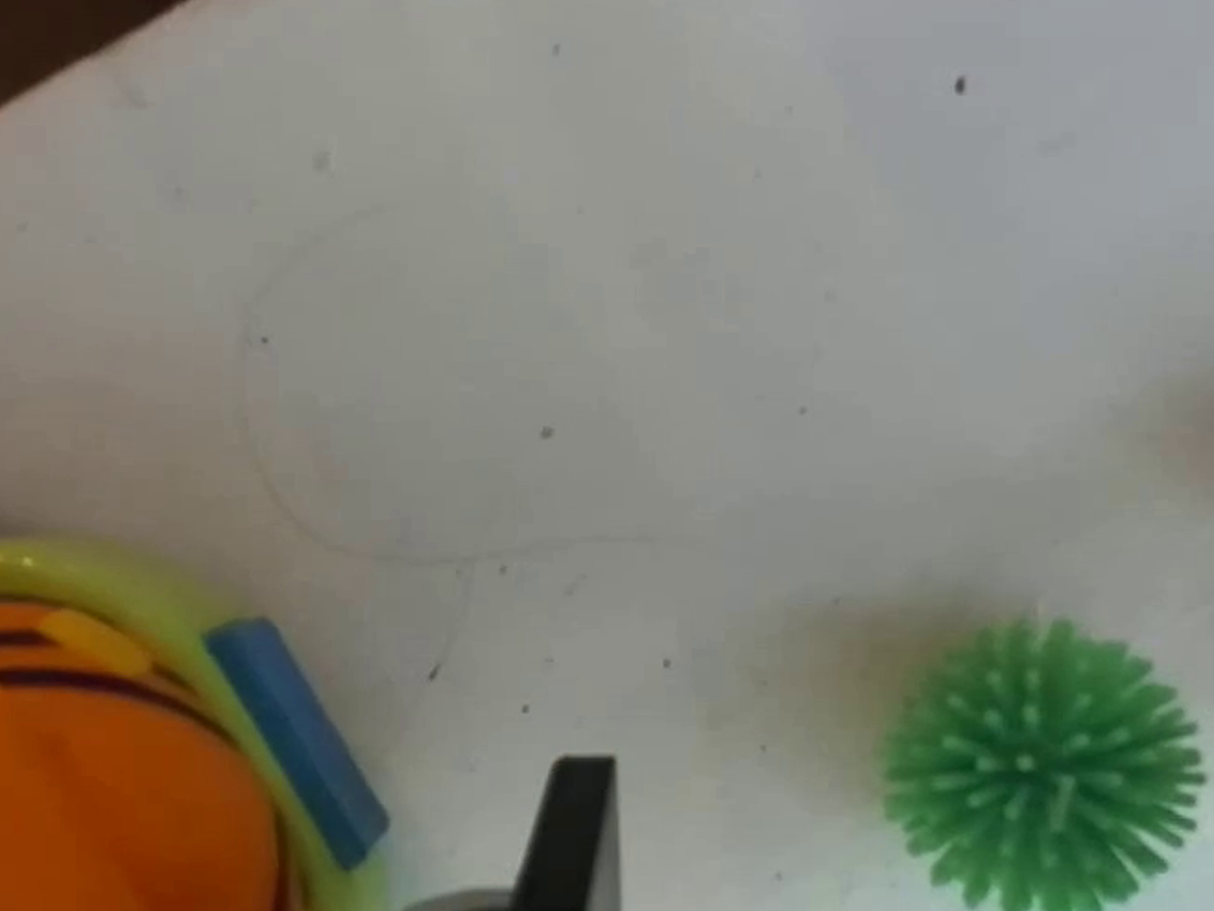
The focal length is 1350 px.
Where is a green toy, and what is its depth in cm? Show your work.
Location: (1043, 773)
Edges: (949, 653), (1137, 892)
Size in pixels = sqrt((1137 - 949)**2 + (892 - 653)**2) = 304 px
Actual size ~ 3.7 cm
Depth = focal length * actual size / size in pixels = 1350 * 3.7 / 304 = 16.4 cm
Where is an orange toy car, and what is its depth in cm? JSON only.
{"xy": [80, 816], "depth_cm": 12.7}
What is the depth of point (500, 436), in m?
0.182
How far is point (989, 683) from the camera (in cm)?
17.0
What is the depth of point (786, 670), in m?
0.188
